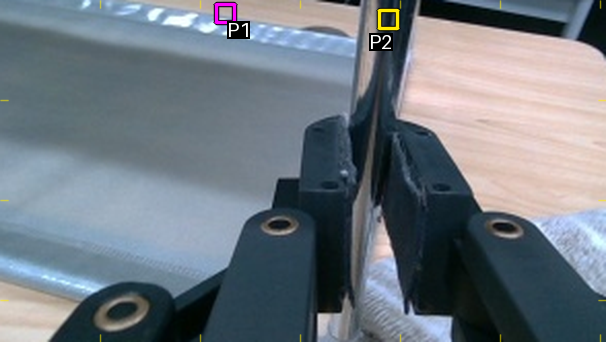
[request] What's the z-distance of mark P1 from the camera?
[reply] Roughly 16.3 inches.
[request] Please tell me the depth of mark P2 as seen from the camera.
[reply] Roughly 2.8 inches.
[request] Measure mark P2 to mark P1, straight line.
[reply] Roughly 14.7 inches.
